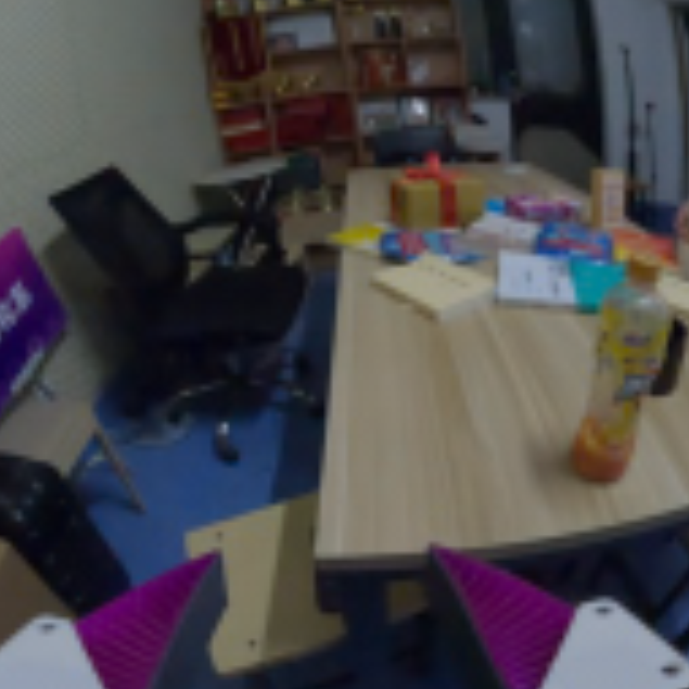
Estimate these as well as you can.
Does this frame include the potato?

No.

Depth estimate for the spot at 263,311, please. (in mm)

1395

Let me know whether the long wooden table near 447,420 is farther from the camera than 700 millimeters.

No.

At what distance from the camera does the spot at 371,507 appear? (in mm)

423

